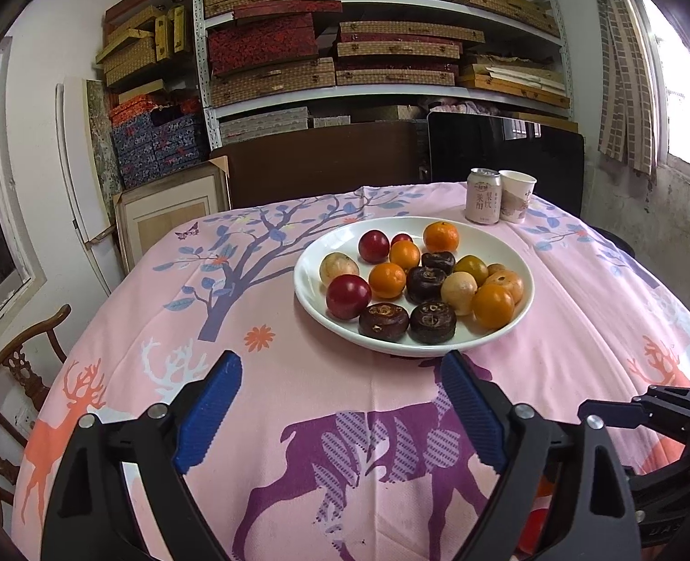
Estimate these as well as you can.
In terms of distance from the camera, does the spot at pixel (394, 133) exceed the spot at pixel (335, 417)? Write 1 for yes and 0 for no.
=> 1
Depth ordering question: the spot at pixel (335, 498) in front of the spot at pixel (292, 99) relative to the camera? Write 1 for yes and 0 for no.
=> 1
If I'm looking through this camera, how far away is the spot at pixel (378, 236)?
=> 0.333 m.
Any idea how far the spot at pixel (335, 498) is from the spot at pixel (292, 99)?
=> 1.234 m.
